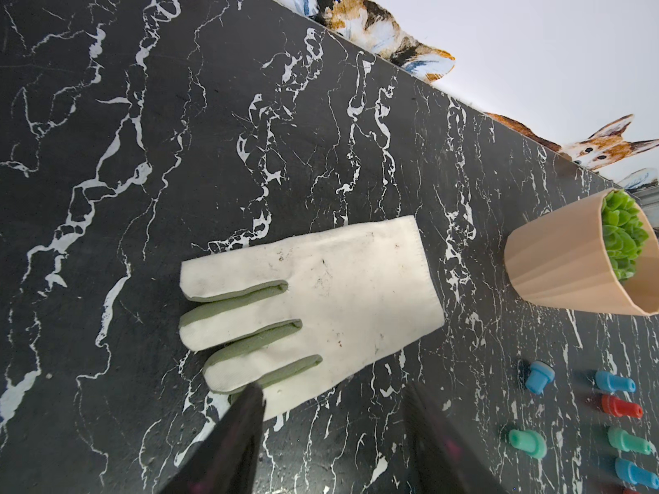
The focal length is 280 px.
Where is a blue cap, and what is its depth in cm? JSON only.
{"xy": [541, 373], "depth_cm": 35.7}
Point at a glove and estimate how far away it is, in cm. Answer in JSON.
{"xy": [318, 302], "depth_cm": 26.2}
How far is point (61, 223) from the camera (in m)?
0.203
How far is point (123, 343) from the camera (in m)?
0.203
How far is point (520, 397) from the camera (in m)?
0.357
